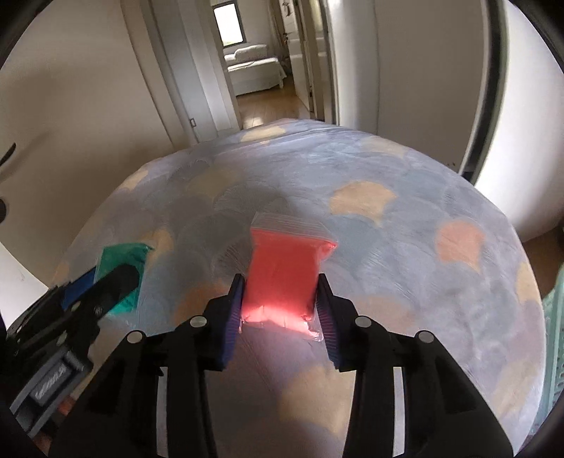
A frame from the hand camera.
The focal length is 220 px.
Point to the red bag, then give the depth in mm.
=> x=283, y=278, 111 millimetres
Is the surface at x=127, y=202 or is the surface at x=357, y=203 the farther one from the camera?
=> surface at x=127, y=202
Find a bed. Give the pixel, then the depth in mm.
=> x=387, y=254, 138 millimetres
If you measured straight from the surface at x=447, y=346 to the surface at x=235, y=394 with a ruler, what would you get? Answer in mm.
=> 131
